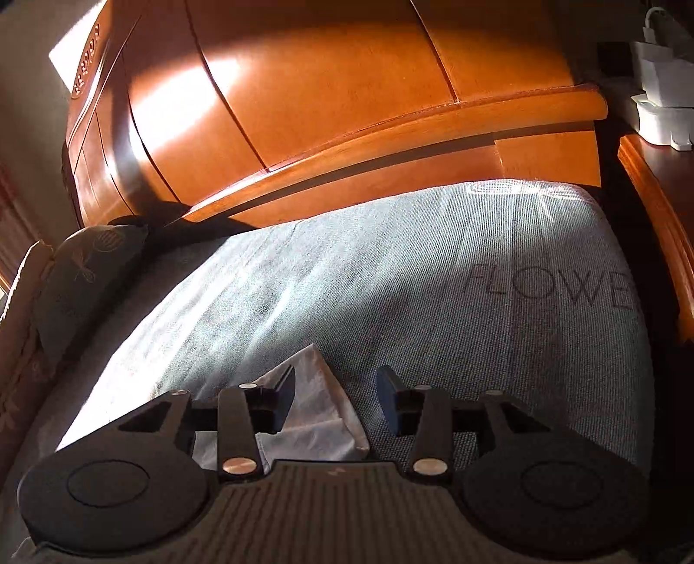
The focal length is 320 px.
[request] what's the real distance pixel (221, 343) to the orange wooden headboard near (347, 86)
(in meters) Tell me briefly.
[reply] Straight line: 0.261 metres.
[request] what's the real distance pixel (456, 94) to pixel (433, 126)
(in meters) Tell me briefly.
[reply] Straight line: 0.034 metres.
[request] what's the real distance pixel (394, 451) to pixel (386, 322)
(in meters) Tell me briefly.
[reply] Straight line: 0.082 metres.
[request] what's the real distance pixel (396, 334) to pixel (137, 171)
(in meters) Tell me briefly.
[reply] Straight line: 0.643 metres.
[request] How far is the orange wooden headboard near (347, 86) from me, looking through this camera? (in meters) Tell me briefly.
[reply] Maybe 0.252 metres.
[request] Please identify which of pixel (221, 343) and pixel (386, 322) is nearest the camera. Tell me briefly.
[reply] Pretty sure it's pixel (386, 322).
[request] Give the depth of pixel (456, 94) relative to the camera. (in meters) Tell me briefly.
[reply] Looks like 0.210 metres.
[request] distance from camera to pixel (137, 171)? (in meters) Tell me briefly.
[reply] Its depth is about 0.545 metres.
